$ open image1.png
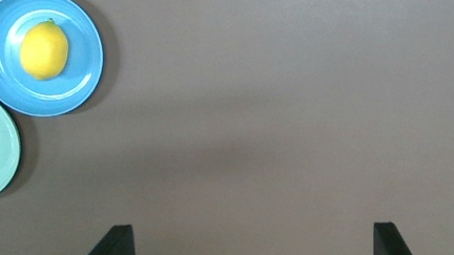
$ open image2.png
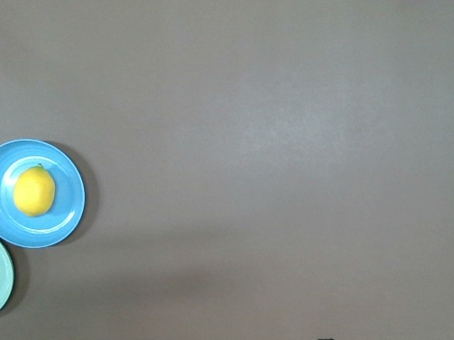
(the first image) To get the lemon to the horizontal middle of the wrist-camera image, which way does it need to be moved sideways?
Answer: Right.
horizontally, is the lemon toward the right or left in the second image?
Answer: Left.
